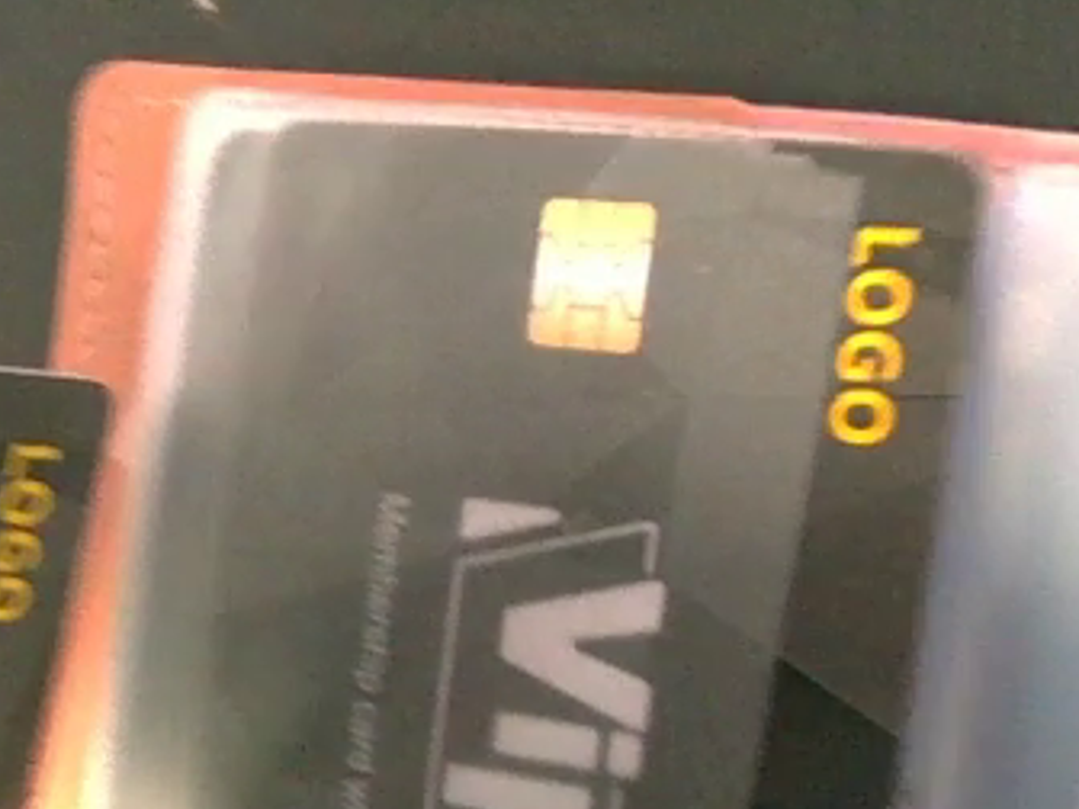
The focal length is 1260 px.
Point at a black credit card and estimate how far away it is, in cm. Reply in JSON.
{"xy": [499, 380], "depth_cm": 9.6}
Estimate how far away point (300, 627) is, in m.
0.101
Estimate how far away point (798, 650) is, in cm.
9.1
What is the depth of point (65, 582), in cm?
10.4
